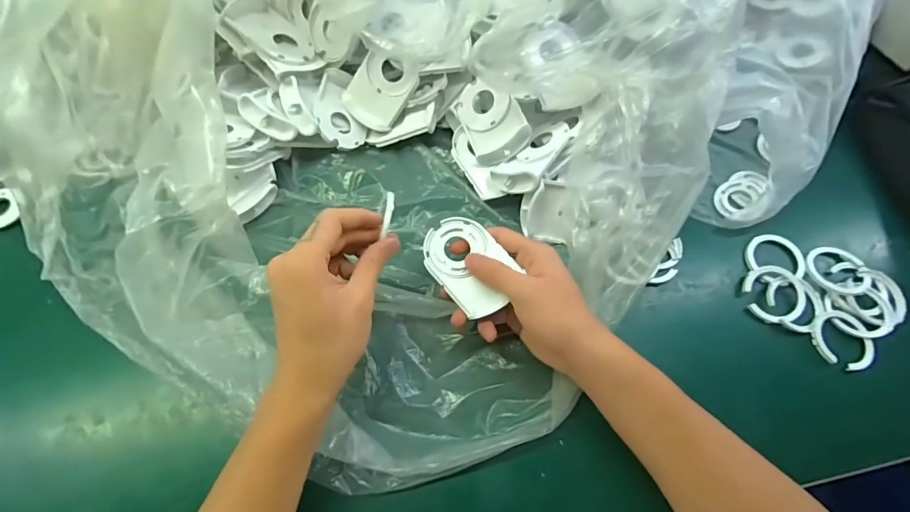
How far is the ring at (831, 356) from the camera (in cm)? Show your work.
Opposite edges: (811, 340), (873, 340)
Physical span ≈ 5.3 cm
Span in the image = 873 - 811 = 62 px
Focal length ≈ 450 px
Depth = focal length · physical span / span in the image = 450 · 5.3 / 62 = 38.5 cm
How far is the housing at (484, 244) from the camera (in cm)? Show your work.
Opposite edges: (439, 223), (508, 304)
Physical span ≈ 8.4 cm
Span in the image = √((508 - 439)² + (304 - 223)²) = 106 px
Depth = focal length · physical span / span in the image = 450 · 8.4 / 106 = 35.7 cm
